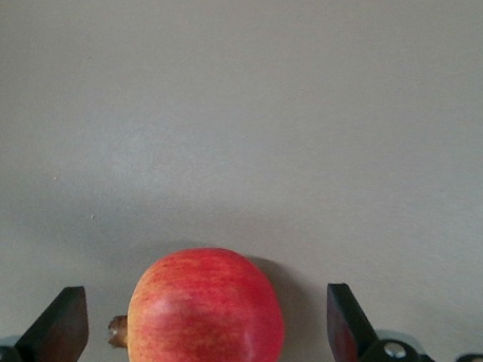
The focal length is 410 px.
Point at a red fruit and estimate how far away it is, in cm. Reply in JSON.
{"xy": [200, 332], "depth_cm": 17.6}
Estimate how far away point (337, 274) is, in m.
0.228
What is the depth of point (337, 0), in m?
0.263
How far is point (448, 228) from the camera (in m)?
0.219
